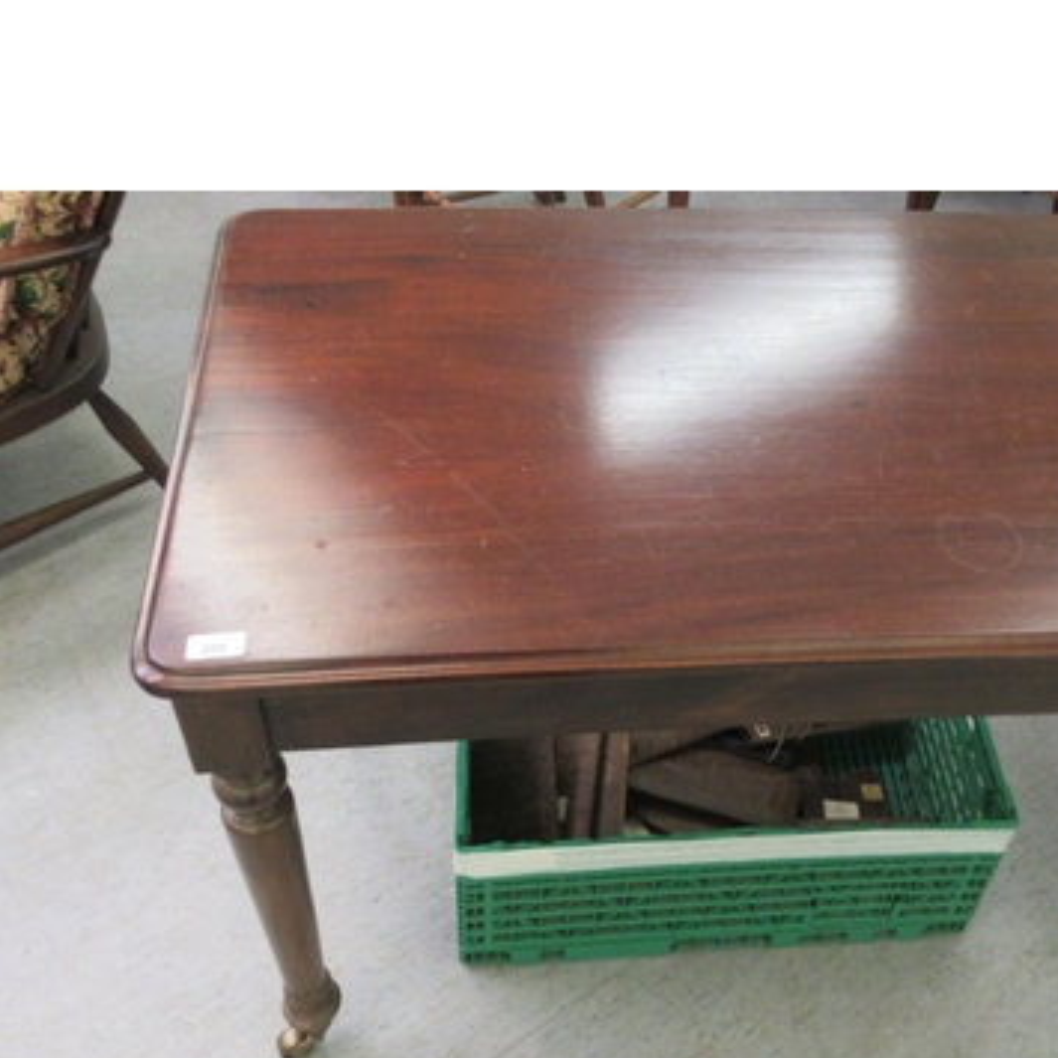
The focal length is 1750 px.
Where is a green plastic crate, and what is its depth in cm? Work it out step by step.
Position in the image: (758, 868)
Edges: (460, 922), (1014, 815)
Size in pixels = sqrt((1014 - 460)^2 + (922 - 815)^2) = 564 px
Physical size: about 68.5 cm
Distance = focal length * physical size / size in pixels = 1750 * 68.5 / 564 = 212.5 cm
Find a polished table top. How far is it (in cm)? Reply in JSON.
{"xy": [752, 505], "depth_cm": 173.7}
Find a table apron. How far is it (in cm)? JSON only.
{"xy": [737, 701], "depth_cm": 167.9}
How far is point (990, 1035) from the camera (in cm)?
218.9
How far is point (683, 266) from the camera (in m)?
2.010
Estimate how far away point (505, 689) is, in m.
1.619
